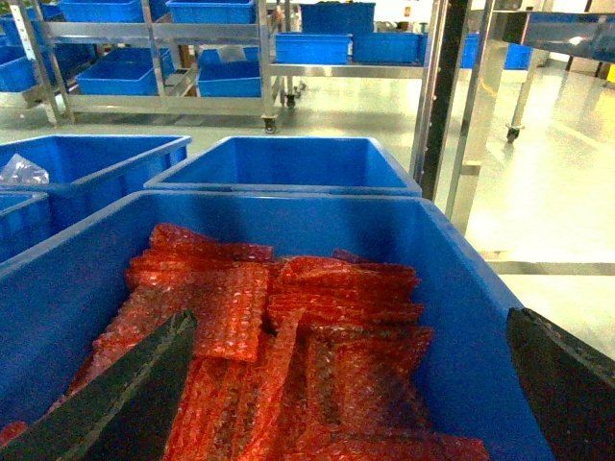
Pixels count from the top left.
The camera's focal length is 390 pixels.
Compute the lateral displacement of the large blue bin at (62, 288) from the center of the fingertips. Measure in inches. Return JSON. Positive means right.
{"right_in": -8.4}
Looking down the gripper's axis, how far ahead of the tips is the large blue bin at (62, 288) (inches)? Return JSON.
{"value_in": 6.6}
